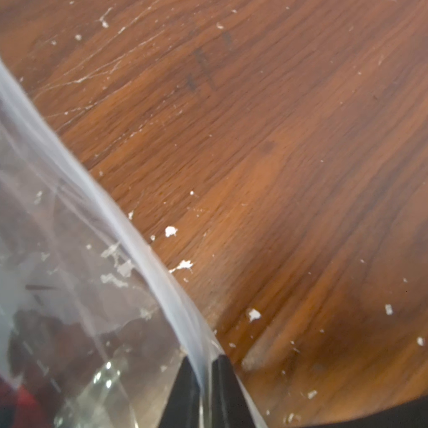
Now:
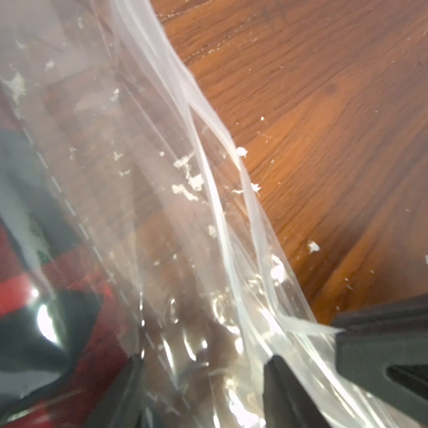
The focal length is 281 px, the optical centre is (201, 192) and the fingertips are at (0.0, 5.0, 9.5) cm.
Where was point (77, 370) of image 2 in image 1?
out of view
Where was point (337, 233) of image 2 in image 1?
[280, 297]
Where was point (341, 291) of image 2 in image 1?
[287, 354]
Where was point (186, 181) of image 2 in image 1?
[115, 269]
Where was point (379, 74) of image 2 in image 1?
[325, 119]
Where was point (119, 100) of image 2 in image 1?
[42, 202]
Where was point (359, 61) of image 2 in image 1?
[300, 110]
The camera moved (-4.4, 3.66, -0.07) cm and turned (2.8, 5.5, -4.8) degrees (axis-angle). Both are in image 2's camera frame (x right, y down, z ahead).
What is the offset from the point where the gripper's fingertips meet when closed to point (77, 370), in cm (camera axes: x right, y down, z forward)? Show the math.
Match in image 1: out of view, so can't triangulate
Estimated depth ≈ 8.1 cm
Right of the camera ≈ -3.6 cm
Down from the camera ≈ 4.8 cm
Offset = (right, down, depth) - fingertips = (-3.6, 4.8, 8.1) - (0.0, 5.0, 9.5) = (-3.6, -0.2, -1.4) cm
Between the fingers? maybe
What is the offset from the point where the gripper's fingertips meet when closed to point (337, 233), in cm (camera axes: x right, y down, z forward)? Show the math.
Match in image 1: (280, 297)
Lens distortion: small
With the camera's turn undone = (280, 297) rotated by (-2.8, -5.5, 4.8) degrees = (243, 316)
Disparity in x = 243 - 337 = -94 px
Pixels from centre = 243 - 201 = 42 px
Depth = (focal length × move right - pixels from centre × move ahead) / disparity = (281 × (-4.4) - 42 × (-0.07)) / (-94) = (-1236.4 - (-2.94)) / (-94) = -1233.46 / (-94) = 13.1 cm
Right of the camera = (x - centre x) × depth / focal length = (337 - 201) × 13.1 / 281 = 6.3 cm
Down from the camera = (y - centre y) × depth / focal length = (233 - 192) × 13.1 / 281 = 1.9 cm
Offset = (right, down, depth) - fingertips = (6.3, 1.9, 13.1) - (0.0, 5.0, 9.5) = (6.3, -3.1, 3.6) cm
Between the fingers? no
